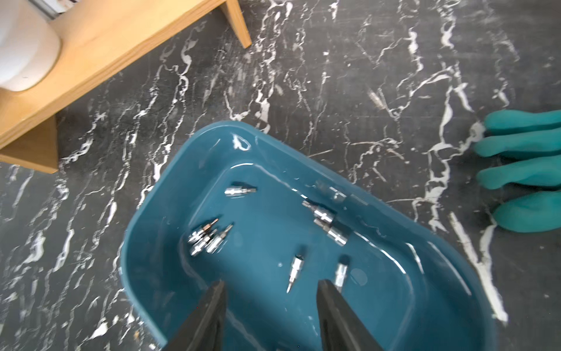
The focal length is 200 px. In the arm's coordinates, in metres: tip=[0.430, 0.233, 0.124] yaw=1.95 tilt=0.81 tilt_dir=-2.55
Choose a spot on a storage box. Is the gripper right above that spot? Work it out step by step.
Storage box: pixel (145, 273)
Where the gripper would land: (296, 268)
Offset right in the image ≈ -0.130 m
Offset up in the image ≈ -0.003 m
Image right, in the arm's axes = (cos(yaw), sin(yaw)) = (cos(1.95), sin(1.95)) = (-0.370, 0.929)
Image up, in the arm's axes = (-sin(yaw), cos(yaw)) = (-0.929, -0.370)
Move = offset right · image right + offset up · image up = -0.130 · (-0.370, 0.929) + (-0.003) · (-0.929, -0.370) = (0.051, -0.120) m
Target = tip + move = (0.430, 0.233) + (0.051, -0.120) = (0.481, 0.113) m
Length of the move = √(0.051² + (-0.120)²) = 0.130 m
Lined up (within 0.02 m)? 0.130 ≥ 0.02, so no
